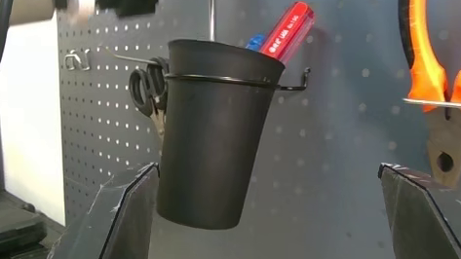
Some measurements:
Is the black cup near (214,129) more than 40 millimetres in width? Yes or no?
Yes.
What distance separates the black cup near (214,129) from the camera? Roughly is fine.
It's roughly 247 millimetres from the lens.
What's your best estimate of how long the black cup near (214,129) is? Roughly is fine.
It's 119 millimetres long.
